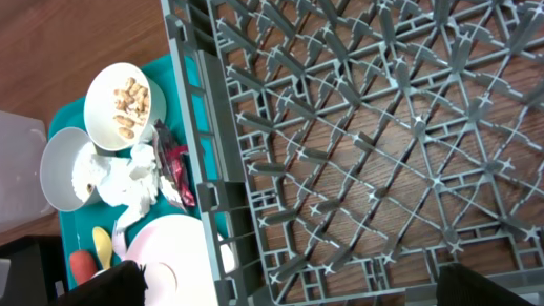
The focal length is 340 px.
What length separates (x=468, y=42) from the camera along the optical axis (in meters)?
0.287

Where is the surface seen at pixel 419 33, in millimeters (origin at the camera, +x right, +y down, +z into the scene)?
(157, -127, 352)

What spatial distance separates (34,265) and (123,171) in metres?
0.269

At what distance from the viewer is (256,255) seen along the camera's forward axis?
1.307ft

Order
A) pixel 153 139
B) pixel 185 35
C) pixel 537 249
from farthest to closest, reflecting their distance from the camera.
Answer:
1. pixel 153 139
2. pixel 185 35
3. pixel 537 249

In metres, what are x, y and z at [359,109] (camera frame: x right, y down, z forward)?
(0.098, -0.048, 0.377)

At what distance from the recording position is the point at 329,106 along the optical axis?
0.390 metres

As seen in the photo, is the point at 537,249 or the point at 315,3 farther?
the point at 315,3

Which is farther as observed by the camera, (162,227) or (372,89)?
(162,227)

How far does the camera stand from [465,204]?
0.322 m

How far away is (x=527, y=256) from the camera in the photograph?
297 mm

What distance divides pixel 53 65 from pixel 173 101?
0.281m

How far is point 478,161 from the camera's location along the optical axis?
1.048 feet

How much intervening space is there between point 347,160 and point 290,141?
6.7 cm

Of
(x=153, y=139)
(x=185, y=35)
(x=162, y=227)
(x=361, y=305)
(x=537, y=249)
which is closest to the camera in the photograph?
(x=537, y=249)

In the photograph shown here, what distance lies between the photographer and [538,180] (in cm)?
29.8

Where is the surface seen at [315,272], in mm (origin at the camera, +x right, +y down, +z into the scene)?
(49, 134, 378)

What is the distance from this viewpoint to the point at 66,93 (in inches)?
23.13

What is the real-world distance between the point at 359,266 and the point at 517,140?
0.655 feet

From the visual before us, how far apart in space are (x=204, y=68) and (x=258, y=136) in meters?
0.102

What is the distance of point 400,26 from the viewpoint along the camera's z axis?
359mm

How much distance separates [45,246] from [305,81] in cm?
47.0

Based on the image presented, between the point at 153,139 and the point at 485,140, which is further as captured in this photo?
the point at 153,139
